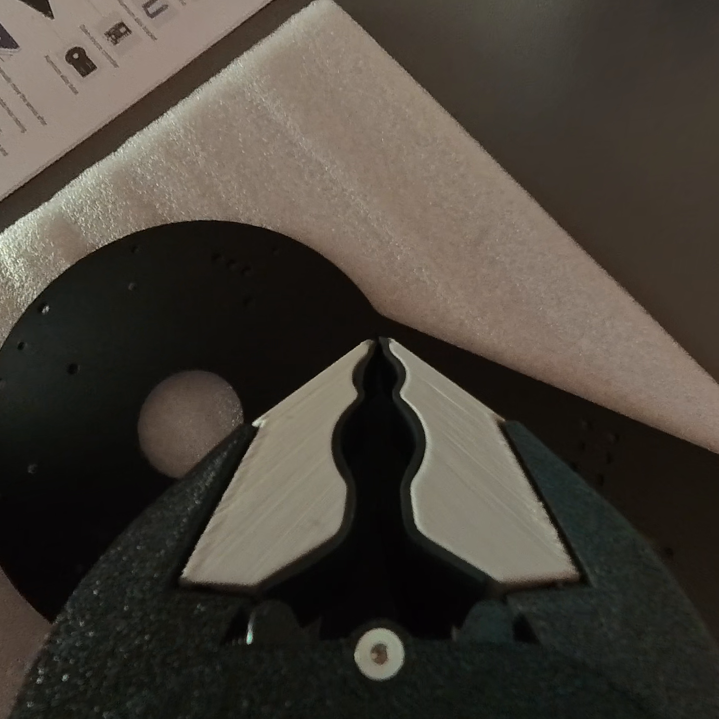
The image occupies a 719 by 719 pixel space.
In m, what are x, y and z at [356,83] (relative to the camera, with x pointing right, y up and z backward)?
(0.000, 0.117, -0.187)

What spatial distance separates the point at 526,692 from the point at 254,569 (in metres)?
0.04

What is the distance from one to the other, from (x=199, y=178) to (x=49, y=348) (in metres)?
0.09

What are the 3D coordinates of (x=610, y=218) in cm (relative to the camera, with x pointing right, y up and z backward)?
(10.1, 5.6, -16.5)

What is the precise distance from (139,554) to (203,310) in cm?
11.4

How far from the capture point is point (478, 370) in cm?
15.1

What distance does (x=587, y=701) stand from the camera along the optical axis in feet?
0.14

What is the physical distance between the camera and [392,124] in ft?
0.59

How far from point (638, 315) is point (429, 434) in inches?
4.49

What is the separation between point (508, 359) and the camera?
0.506 feet

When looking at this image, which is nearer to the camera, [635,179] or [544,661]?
[544,661]

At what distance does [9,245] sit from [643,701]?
0.24 metres

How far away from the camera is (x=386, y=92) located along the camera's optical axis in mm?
184

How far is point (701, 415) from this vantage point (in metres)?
0.14

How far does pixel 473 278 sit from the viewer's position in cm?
16.3

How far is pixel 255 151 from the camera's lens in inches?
7.27

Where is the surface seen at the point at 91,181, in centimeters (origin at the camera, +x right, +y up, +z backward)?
(-11.1, 7.4, -18.8)

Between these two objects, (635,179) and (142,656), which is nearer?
(142,656)

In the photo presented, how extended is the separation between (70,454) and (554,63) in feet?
0.82

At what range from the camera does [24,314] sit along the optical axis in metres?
0.17
